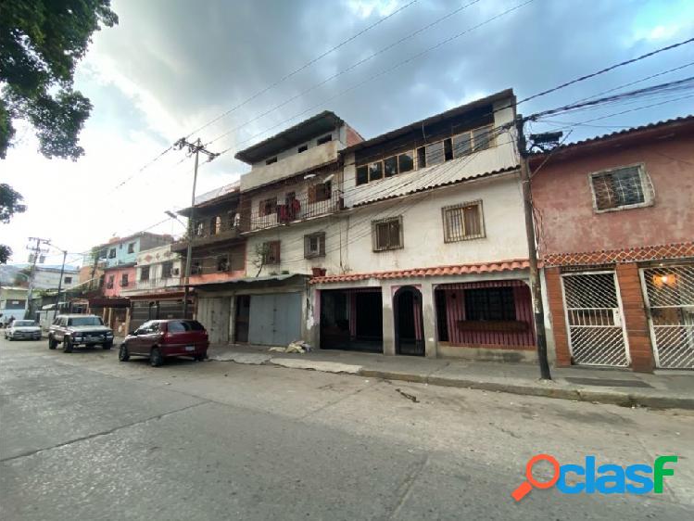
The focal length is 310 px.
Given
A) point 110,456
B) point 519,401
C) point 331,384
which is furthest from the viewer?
point 331,384

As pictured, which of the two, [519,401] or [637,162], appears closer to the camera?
[519,401]

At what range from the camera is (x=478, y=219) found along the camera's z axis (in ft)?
40.7

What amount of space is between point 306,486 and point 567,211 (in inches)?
446

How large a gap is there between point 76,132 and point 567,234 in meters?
16.2

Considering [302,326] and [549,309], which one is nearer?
[549,309]

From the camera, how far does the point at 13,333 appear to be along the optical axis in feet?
83.6

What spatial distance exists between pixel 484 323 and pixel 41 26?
1433 centimetres

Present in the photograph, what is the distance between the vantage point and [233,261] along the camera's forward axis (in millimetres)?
21471

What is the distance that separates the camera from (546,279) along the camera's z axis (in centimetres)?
1014

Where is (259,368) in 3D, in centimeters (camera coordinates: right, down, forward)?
(-317, 391, 1139)

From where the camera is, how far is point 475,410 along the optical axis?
6.12 m

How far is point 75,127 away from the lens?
32.4 feet

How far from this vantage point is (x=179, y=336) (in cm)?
1245

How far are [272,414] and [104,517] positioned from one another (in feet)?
10.2

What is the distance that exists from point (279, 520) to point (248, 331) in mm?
16145

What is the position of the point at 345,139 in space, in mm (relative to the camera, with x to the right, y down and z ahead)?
(-111, -6897, 17836)

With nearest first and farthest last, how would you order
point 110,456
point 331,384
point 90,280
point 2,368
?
point 110,456
point 331,384
point 2,368
point 90,280

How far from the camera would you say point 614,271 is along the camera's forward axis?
937 cm

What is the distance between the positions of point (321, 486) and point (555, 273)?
985 cm

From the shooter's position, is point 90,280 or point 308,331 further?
point 90,280

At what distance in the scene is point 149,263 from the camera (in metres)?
28.6

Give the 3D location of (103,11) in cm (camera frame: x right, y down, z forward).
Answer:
(-620, -633, 796)
